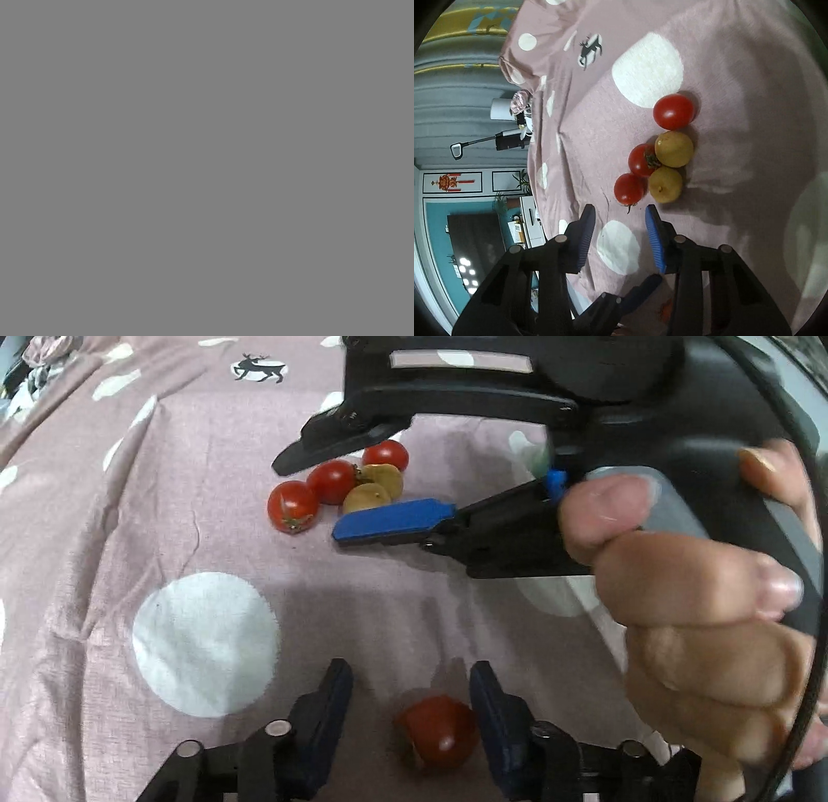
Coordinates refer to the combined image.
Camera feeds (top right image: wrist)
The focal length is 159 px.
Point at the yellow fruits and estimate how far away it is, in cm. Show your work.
Position in the image: (674, 148)
Edges: (674, 130), (674, 168)
Apparent size = 168 - 130 = 38 px
Physical size: about 2.5 cm
Depth = focal length * physical size / apparent size = 159 * 2.5 / 38 = 10.5 cm
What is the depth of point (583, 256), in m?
0.075
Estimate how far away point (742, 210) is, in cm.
7.7
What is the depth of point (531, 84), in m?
0.432
